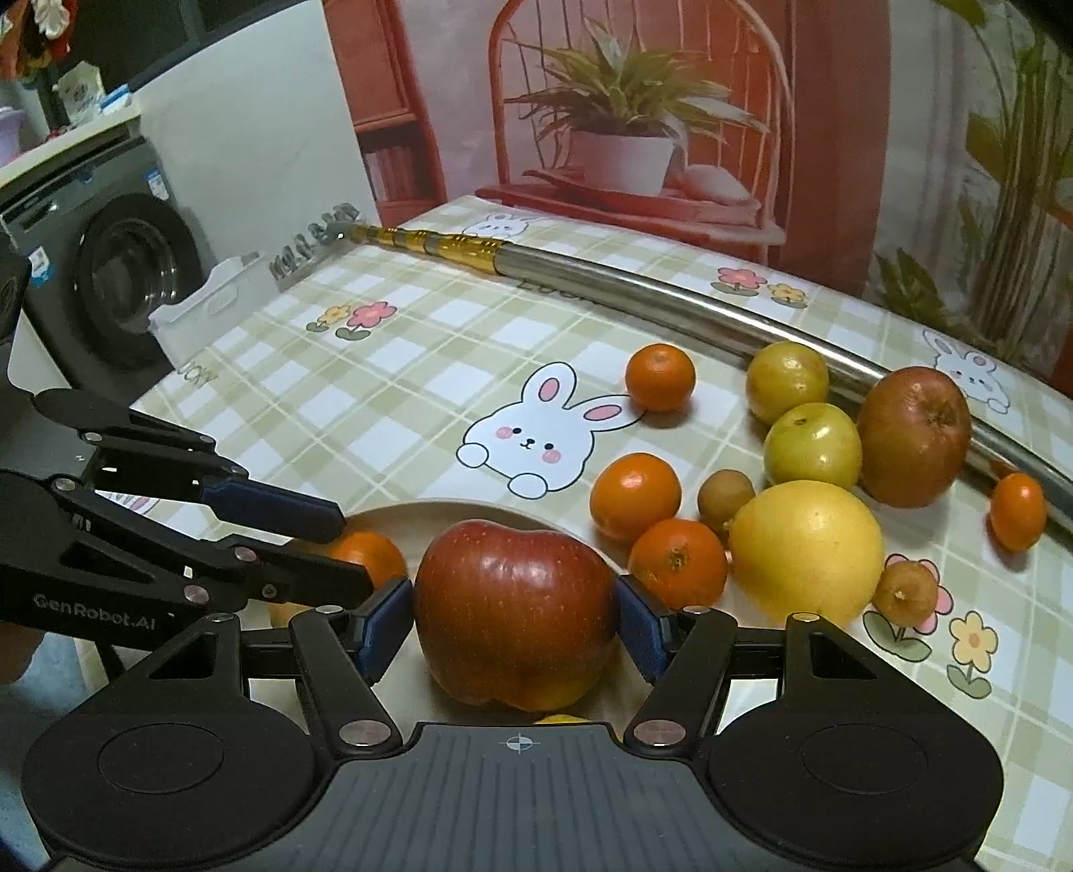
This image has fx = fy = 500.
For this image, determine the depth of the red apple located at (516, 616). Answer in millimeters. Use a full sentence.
The red apple located at (516, 616) has a depth from the camera of 115 millimeters.
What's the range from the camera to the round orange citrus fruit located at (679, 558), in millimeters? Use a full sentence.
Looking through the camera, the round orange citrus fruit located at (679, 558) is about 177 millimeters away.
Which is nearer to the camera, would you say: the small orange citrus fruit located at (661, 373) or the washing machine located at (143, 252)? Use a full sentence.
Looking at the small orange citrus fruit located at (661, 373) and the washing machine located at (143, 252), the camera sits closer to the small orange citrus fruit.
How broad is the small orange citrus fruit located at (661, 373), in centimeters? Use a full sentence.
For the small orange citrus fruit located at (661, 373), the width is 3.8 centimeters.
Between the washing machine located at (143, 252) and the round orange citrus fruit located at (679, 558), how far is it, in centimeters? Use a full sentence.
As the crow flies, the round orange citrus fruit located at (679, 558) to the washing machine located at (143, 252) is 161.3 centimeters.
